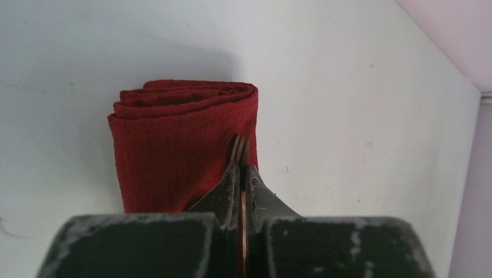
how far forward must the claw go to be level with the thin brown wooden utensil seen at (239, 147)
0.6 cm
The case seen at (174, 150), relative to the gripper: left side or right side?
Left
